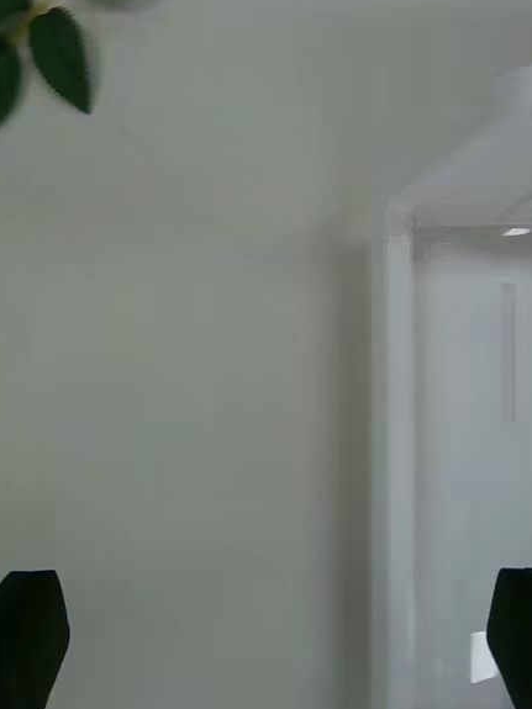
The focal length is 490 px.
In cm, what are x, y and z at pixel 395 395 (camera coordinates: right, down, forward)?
(6.3, 2.0, 23.5)

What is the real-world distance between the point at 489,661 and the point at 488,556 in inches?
2.26

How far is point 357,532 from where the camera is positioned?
272 mm

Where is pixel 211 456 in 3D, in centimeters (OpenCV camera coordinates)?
(-3.1, 5.8, 27.5)

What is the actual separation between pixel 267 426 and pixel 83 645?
16.9 cm

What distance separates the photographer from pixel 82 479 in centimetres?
28.0

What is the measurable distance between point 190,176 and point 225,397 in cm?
12.6

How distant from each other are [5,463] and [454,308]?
26.9 cm

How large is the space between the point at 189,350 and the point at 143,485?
8.1 cm

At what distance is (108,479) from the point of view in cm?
27.9

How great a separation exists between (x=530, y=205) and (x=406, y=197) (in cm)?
6.2

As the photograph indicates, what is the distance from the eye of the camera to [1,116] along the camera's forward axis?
0.28 m

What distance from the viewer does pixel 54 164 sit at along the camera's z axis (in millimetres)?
275

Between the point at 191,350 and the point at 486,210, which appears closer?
the point at 486,210

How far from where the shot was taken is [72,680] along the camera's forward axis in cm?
28.4

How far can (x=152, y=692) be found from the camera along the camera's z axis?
28.2cm

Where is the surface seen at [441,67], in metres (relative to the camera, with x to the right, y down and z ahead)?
(0.096, -0.158, 0.261)

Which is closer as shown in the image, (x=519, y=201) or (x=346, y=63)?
(x=519, y=201)

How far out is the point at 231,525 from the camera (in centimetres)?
27.6

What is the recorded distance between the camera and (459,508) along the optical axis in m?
0.26
